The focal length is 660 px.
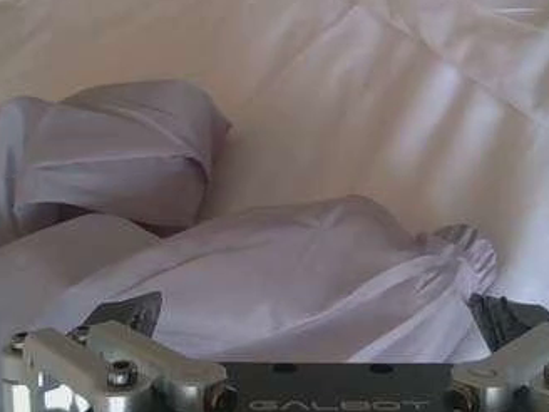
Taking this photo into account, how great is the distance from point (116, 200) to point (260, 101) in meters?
0.139

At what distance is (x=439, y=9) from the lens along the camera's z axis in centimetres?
38.4

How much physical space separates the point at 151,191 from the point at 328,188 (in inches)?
4.04

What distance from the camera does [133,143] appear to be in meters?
0.372

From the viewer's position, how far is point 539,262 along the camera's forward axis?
0.917 ft

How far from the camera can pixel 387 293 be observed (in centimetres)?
26.1

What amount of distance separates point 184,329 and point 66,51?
1.731 ft

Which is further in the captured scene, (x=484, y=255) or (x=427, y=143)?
(x=427, y=143)

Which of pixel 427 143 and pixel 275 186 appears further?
pixel 275 186

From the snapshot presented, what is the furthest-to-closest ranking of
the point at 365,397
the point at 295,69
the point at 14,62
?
1. the point at 14,62
2. the point at 295,69
3. the point at 365,397

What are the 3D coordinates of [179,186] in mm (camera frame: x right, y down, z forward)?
(-56, -12, 388)

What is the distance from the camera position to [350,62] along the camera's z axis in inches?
17.16

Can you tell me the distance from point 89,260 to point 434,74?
22.1 cm

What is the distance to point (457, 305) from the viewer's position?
0.262m

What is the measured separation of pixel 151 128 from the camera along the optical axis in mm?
378

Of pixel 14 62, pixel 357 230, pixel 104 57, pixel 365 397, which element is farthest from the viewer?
pixel 14 62

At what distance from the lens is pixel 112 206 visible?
37.7 cm

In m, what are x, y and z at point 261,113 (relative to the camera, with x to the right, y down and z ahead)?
(-0.009, -0.065, 0.456)

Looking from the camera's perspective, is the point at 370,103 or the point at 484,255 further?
the point at 370,103

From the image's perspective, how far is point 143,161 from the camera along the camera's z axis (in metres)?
0.372

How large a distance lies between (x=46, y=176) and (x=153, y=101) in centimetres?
7.6

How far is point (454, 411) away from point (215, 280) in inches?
6.39

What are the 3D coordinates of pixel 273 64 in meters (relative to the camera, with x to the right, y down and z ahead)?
(-0.001, -0.105, 0.480)
